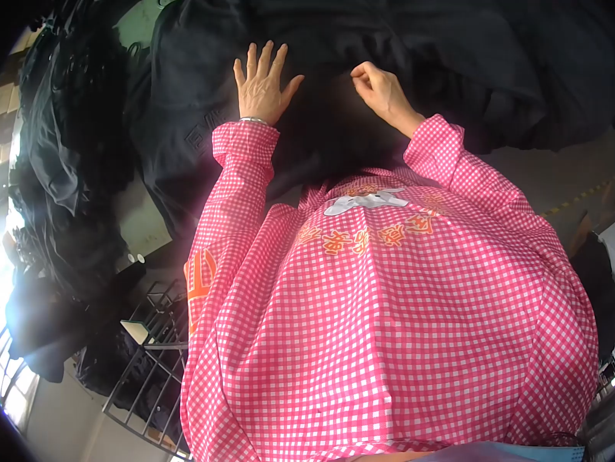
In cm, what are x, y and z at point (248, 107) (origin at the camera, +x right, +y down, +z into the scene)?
(-9.9, -20.3, 34.3)

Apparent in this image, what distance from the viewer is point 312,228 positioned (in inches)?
9.34

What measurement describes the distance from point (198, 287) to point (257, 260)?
87mm

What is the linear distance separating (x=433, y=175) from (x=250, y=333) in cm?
31.2

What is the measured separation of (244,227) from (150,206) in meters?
0.542

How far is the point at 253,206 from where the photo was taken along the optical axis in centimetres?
32.9

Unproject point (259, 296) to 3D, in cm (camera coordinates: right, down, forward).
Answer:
(-4.5, 6.0, 21.1)

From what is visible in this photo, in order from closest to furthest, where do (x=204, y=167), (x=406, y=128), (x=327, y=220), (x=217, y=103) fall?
(x=327, y=220) < (x=406, y=128) < (x=217, y=103) < (x=204, y=167)

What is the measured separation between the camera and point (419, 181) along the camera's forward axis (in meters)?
0.457

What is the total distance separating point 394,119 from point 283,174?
0.260 meters

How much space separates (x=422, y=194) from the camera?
0.268 meters

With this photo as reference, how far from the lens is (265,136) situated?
13.03 inches

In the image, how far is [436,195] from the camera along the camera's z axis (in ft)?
0.841

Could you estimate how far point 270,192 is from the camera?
526 mm

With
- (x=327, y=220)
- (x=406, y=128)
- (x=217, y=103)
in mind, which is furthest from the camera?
(x=217, y=103)

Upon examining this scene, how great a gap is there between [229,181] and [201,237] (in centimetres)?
8.9

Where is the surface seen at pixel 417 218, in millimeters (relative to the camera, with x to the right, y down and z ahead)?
(99, -11, 197)

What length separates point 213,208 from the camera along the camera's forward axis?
1.043 feet

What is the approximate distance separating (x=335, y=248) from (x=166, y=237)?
0.673 m

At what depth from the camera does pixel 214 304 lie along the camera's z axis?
0.211 meters

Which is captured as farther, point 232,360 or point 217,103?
point 217,103

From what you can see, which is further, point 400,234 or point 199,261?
point 199,261

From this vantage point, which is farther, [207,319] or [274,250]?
[274,250]
